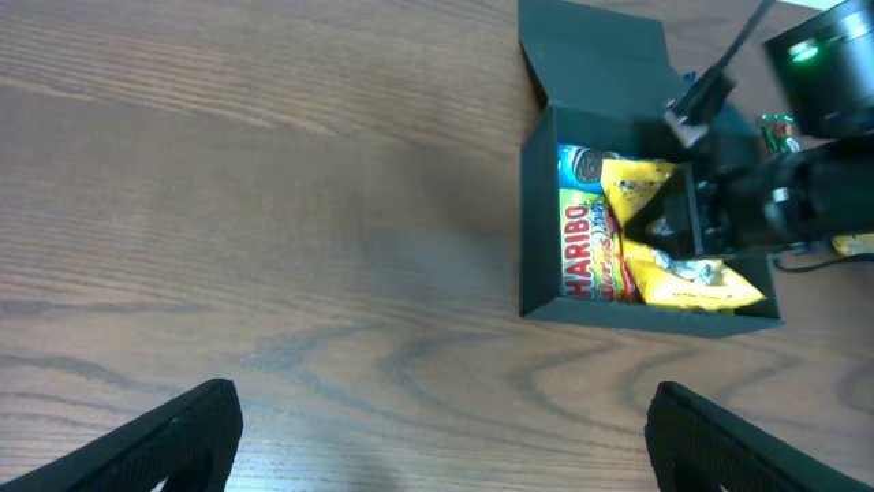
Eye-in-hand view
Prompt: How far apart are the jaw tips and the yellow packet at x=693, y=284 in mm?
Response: 343 mm

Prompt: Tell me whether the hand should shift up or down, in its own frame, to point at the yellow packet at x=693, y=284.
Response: down

